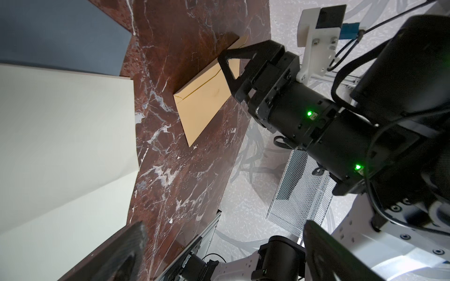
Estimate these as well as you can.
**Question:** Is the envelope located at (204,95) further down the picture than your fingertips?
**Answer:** no

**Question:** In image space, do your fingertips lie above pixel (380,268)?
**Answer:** yes

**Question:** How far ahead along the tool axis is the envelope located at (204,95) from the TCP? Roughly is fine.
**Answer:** roughly 9 inches

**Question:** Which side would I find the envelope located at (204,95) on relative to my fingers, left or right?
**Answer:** left

